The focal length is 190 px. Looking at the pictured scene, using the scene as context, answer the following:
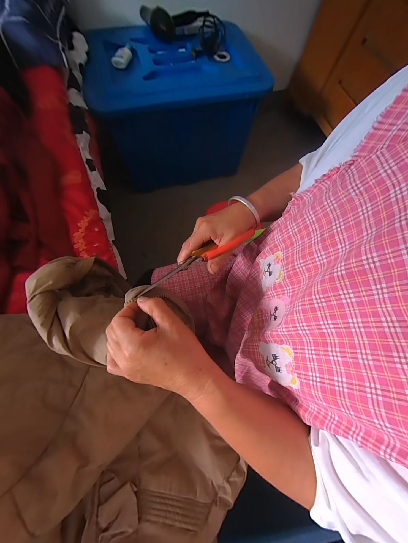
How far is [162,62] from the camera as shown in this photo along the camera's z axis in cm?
76.5

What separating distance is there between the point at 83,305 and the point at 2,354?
124 mm

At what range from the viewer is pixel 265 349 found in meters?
0.242

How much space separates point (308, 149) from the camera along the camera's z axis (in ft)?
4.522

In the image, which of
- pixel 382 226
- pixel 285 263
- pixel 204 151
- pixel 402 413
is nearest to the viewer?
pixel 402 413

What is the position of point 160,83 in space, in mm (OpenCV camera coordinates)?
(-170, -728, 723)

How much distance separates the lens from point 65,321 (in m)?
0.243

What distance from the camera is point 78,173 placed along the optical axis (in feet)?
1.608

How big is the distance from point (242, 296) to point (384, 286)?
21.5cm

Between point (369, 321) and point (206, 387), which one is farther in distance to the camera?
point (206, 387)

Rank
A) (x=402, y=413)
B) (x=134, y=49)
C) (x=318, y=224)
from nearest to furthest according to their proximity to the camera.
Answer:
(x=402, y=413)
(x=318, y=224)
(x=134, y=49)

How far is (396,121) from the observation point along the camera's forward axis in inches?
6.40

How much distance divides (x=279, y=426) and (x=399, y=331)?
166 millimetres

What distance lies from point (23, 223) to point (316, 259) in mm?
576

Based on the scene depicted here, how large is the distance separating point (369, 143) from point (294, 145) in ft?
4.760

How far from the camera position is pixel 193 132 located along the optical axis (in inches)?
35.12

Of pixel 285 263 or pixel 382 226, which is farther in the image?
pixel 285 263

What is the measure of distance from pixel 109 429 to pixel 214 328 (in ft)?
0.861

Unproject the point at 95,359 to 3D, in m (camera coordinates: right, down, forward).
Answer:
(-0.142, 0.116, 0.245)

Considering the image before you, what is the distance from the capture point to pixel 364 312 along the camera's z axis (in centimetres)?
16.3

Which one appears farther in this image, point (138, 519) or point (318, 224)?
point (138, 519)

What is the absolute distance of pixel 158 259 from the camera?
3.748ft

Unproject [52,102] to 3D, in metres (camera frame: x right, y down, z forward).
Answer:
(-0.442, -0.493, 0.545)
